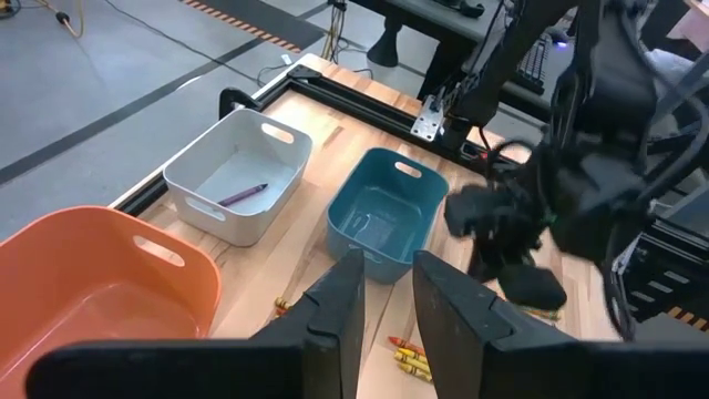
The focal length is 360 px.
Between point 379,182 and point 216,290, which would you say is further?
point 379,182

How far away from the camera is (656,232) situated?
741mm

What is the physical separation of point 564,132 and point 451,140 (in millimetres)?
429

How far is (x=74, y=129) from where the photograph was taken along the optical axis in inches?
64.48

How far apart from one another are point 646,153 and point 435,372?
1.135ft

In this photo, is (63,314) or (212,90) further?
(212,90)

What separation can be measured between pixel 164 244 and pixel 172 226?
15.0cm

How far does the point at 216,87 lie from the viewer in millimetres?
2111

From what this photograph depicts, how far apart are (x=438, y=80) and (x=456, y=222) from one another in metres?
0.753

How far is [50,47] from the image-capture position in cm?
197.9

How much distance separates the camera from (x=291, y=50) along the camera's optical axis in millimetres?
2606

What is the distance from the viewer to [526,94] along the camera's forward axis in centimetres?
94.8

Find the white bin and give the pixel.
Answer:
(291, 139)

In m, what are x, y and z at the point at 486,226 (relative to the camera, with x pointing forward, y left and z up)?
(0.368, -0.133, -0.025)

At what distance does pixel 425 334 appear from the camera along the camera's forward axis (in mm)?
88

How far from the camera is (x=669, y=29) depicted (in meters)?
3.605

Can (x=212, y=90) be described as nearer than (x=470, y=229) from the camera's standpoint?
No

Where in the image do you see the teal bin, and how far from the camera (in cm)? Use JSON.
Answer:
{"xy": [382, 212], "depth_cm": 60.2}

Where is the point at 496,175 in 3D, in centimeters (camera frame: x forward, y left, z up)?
(73.6, -28.6, 5.6)
